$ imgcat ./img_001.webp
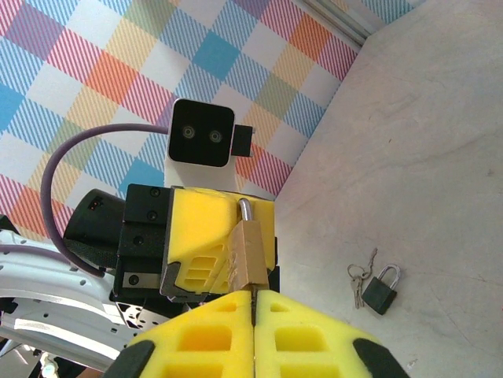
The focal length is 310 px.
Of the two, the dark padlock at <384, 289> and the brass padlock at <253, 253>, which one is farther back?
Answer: The dark padlock.
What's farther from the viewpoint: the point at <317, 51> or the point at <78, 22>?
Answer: The point at <317, 51>.
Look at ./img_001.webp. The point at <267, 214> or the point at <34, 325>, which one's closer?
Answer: The point at <267, 214>.
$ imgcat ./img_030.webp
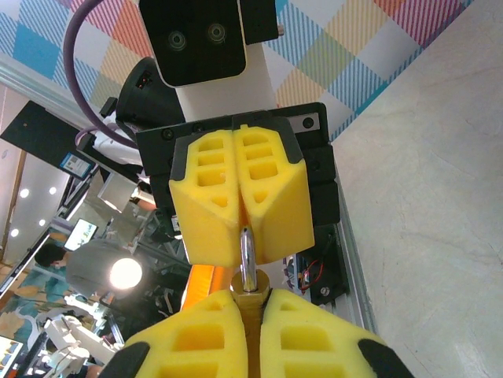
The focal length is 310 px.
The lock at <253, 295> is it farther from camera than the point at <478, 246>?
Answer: No.
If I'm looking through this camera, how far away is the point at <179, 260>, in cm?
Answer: About 348.2 cm.
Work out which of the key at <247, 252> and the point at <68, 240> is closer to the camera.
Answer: The key at <247, 252>.
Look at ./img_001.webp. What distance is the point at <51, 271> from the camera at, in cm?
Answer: About 31.7 cm.
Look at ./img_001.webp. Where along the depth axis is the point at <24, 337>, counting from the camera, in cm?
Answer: About 38.7 cm.
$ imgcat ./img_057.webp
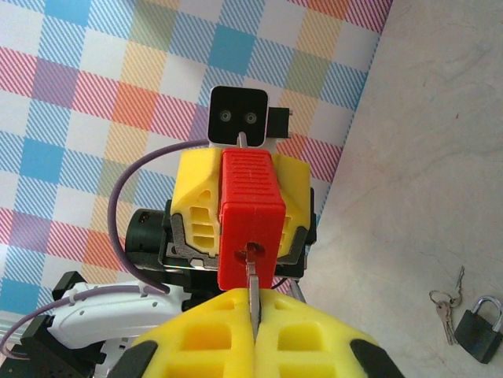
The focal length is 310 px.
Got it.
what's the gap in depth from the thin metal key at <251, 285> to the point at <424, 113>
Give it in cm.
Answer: About 33.5 cm.
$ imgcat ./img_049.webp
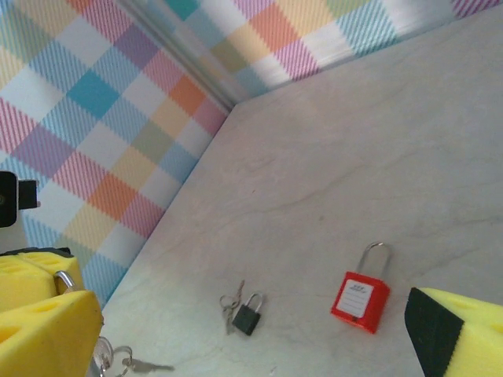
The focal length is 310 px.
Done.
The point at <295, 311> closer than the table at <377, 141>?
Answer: Yes.
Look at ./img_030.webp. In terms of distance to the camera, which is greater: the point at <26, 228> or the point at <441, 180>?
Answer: The point at <26, 228>.
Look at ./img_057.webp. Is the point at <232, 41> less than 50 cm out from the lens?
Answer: No.
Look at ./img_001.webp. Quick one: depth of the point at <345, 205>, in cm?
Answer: About 47.3 cm.
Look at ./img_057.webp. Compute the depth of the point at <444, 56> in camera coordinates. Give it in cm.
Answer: About 41.1 cm.
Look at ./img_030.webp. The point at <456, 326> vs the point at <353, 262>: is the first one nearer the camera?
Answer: Yes.
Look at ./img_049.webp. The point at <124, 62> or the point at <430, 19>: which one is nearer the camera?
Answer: The point at <430, 19>.
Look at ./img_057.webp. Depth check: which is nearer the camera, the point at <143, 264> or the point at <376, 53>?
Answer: The point at <143, 264>.
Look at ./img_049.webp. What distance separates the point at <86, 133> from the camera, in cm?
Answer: About 71.8 cm.
